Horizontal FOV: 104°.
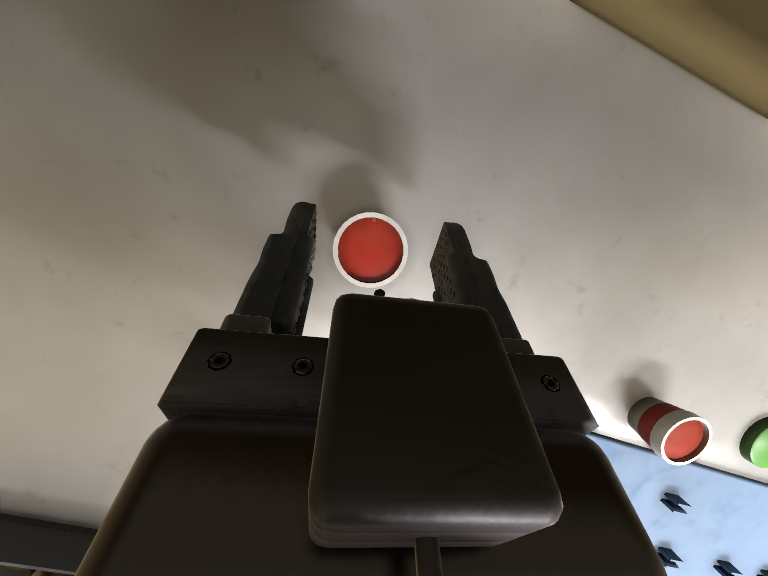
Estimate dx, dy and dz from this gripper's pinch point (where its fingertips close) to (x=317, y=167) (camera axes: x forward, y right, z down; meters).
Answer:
(0.040, -0.040, -0.052)

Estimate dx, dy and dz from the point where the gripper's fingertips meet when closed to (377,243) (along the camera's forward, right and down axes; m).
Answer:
(0.023, -0.001, 0.000)

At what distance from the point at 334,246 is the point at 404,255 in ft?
0.136

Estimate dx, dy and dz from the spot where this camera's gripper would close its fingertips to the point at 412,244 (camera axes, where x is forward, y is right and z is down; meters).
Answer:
(0.058, 0.024, -0.004)

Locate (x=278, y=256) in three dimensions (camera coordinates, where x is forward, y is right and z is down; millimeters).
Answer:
(109, -38, -11)

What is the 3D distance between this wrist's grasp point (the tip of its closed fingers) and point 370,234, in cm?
2.3

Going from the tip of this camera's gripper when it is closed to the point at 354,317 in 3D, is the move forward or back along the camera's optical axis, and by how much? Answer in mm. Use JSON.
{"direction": "back", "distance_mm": 104}

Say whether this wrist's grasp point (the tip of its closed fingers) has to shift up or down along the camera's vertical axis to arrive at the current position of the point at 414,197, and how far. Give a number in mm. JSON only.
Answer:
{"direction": "up", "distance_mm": 35}

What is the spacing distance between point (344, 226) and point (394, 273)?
1.59 inches

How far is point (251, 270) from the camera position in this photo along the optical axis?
0.677ft

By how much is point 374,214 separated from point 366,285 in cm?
4.2

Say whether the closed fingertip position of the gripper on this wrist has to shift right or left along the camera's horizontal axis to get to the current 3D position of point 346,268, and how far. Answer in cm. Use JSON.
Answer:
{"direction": "left", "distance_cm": 1.9}

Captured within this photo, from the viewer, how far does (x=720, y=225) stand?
0.236 m

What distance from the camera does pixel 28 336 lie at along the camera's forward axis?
20.1 cm

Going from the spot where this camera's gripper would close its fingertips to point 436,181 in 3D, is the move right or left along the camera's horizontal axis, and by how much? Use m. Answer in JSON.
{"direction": "right", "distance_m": 0.039}

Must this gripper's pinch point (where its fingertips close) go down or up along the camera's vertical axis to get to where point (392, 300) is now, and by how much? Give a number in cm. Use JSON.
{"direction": "down", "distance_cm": 2.9}

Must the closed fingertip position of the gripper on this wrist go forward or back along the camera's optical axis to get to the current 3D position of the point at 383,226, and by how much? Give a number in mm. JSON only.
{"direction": "forward", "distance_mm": 22}

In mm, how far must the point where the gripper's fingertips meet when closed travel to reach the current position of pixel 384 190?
62

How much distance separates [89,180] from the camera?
0.603 feet

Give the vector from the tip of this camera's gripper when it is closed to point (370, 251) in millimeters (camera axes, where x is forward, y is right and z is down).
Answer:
(24, -5, 5)
